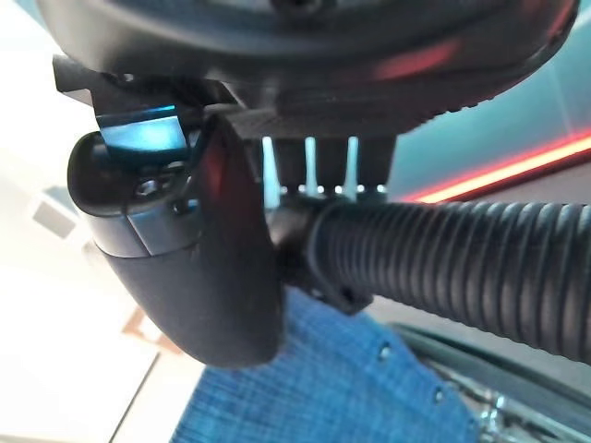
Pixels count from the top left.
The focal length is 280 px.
Query: the camera and point (193,151) more than 4 cm apart?
Options: No | Yes
Result: Yes
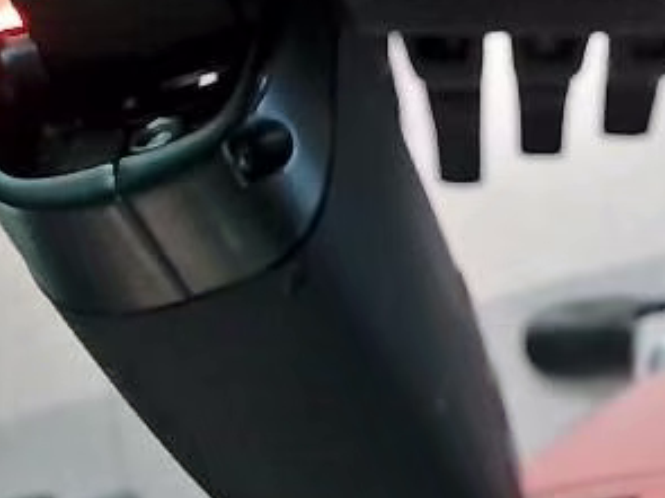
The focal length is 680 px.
Query: the camera and point (418,25) more than 3.5 cm apart?
Options: Yes | No
Result: Yes
